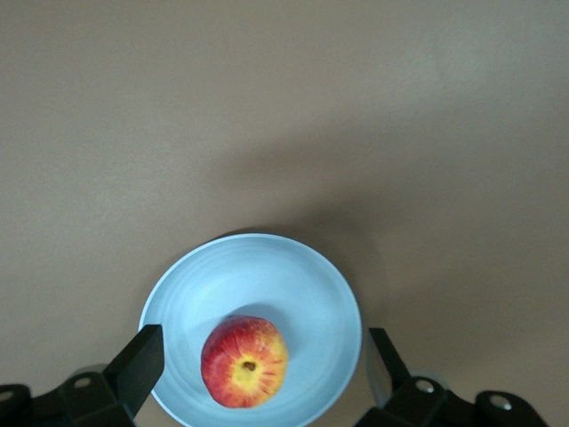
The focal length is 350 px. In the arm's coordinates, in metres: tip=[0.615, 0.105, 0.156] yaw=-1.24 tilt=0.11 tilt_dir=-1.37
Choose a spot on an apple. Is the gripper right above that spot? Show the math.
Apple: pixel (244, 361)
Going straight down, the gripper lands at: (257, 267)
Gap right in the image ≈ -0.013 m
Gap up in the image ≈ -0.062 m
Image right, in the arm's axes = (cos(yaw), sin(yaw)) = (cos(-1.24), sin(-1.24)) = (0.325, -0.946)
Image up, in the arm's axes = (-sin(yaw), cos(yaw)) = (0.946, 0.325)
Move = gap right × image right + gap up × image up = -0.013 × (0.325, -0.946) + (-0.062) × (0.946, 0.325) = (-0.063, -0.008) m
New position = tip + move = (0.615, 0.105) + (-0.063, -0.008) = (0.552, 0.097) m
Length of the move = √((-0.063)² + (-0.008)²) = 0.064 m
Lined up (within 0.02 m)? 0.064 ≥ 0.02, so no
